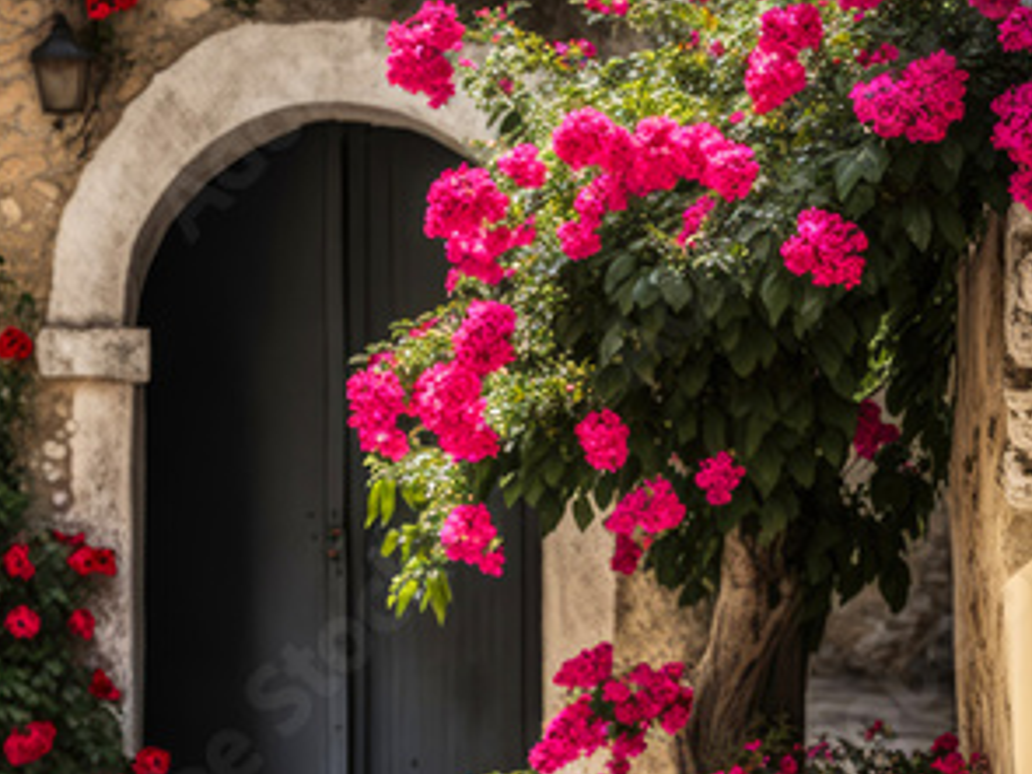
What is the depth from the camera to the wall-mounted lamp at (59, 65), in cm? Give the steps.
Edge pixels: (57, 13), (81, 112)
Actual span across the view ≈ 31.0 cm
Apparent span = √((81 − 57)² + (112 − 13)²) = 102 px
Focal length ≈ 2220 px
Depth = focal length × actual span ÷ apparent span = 2220 × 31.0 ÷ 102 = 674.7 cm
